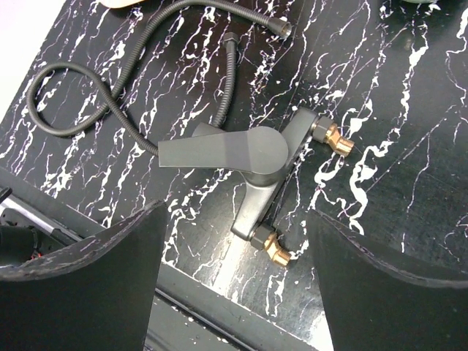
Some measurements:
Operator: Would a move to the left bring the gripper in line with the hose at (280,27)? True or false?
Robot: False.
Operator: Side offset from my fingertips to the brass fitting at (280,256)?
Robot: 0.051 metres right.
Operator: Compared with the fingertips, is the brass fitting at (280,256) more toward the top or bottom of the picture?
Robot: Bottom.
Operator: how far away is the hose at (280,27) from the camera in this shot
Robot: 0.403 metres.
